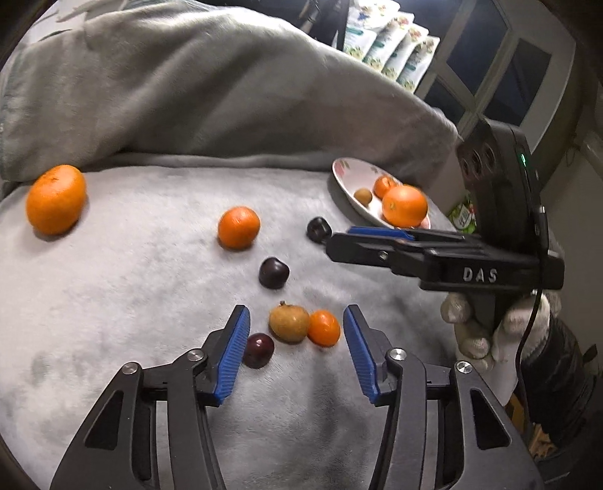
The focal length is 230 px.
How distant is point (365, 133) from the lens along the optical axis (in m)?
0.34

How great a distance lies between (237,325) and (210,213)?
0.15 metres

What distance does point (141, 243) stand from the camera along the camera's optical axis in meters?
0.17

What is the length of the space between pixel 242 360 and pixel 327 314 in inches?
2.77

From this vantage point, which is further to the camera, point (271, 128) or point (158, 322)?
point (271, 128)

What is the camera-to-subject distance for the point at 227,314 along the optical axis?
0.522 ft

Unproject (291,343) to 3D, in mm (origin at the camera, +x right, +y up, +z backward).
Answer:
(-4, -68, -159)

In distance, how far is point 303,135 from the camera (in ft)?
1.00

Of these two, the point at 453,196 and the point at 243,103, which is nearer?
the point at 243,103

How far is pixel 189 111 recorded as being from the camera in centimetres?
21.6

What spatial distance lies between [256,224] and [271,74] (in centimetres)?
18.7

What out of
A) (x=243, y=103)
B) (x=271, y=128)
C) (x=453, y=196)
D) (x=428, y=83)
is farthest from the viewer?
(x=428, y=83)

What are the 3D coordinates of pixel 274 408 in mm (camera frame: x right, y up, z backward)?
(-14, -100, -122)

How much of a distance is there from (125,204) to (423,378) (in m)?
0.26

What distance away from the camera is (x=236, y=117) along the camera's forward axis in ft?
0.80

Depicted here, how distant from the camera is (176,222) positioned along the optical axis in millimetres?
193

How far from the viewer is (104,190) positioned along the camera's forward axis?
0.18 metres

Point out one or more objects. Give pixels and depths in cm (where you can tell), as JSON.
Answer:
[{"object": "small kumquat", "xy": [323, 328], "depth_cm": 16.1}, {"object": "dark plum", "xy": [273, 273], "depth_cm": 18.1}, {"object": "bigger mandarin", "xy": [55, 199]}, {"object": "dark cherry", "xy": [258, 349], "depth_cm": 13.4}, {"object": "plate", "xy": [352, 176], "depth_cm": 35.7}, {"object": "brown longan", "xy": [289, 323], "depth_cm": 14.9}]
